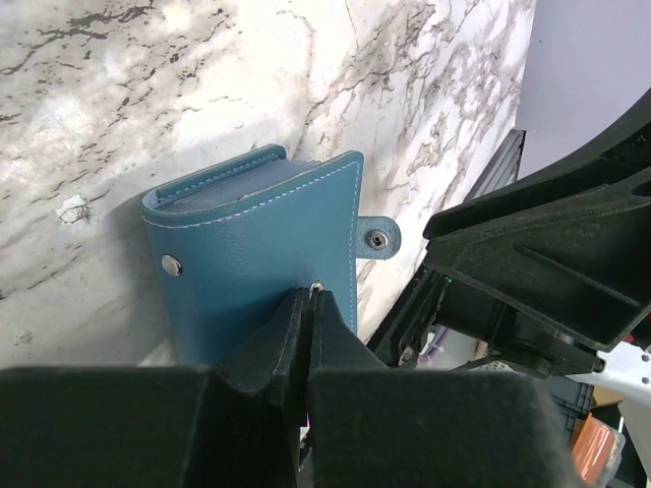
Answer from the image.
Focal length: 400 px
Give the 3D distance separating the surface at x=446, y=264 and the surface at x=141, y=425. Report lengths in centimeters. Leave out the unit.
=> 15.1
Tell me the distance between the camera and the surface at x=31, y=281. Report lengths in centimeters. Leave out the unit.
=> 9.8
Could you estimate how far the surface at x=620, y=324 is from the camera in centimeters? Leave out the unit.
=> 15.5
Estimate depth: the surface at x=336, y=328. Report lengths in centimeters. Leave out the unit.
=> 10.2
